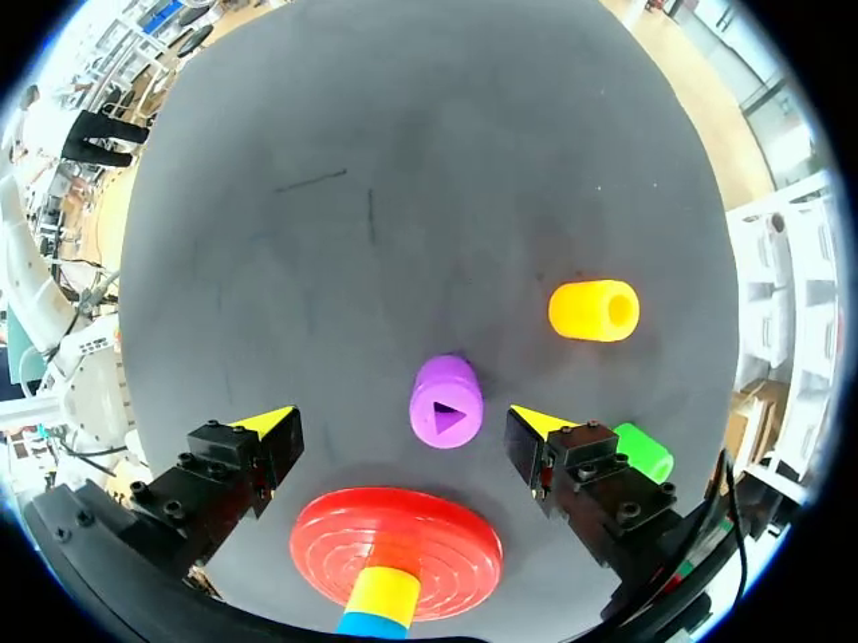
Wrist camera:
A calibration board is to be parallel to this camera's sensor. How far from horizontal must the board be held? 5°.
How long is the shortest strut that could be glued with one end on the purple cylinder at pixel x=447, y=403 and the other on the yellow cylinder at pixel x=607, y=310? 5.2 cm.
